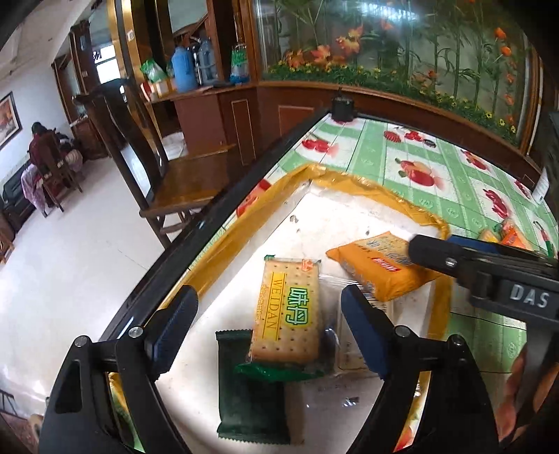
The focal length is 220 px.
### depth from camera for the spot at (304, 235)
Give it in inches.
about 8.8 in

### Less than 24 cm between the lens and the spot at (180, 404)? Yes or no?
yes

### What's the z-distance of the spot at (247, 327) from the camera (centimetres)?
about 16.3 cm

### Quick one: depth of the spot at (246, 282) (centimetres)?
about 19.1 cm

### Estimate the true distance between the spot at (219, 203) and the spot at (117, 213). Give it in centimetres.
about 179.4 cm

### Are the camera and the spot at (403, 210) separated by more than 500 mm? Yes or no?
no

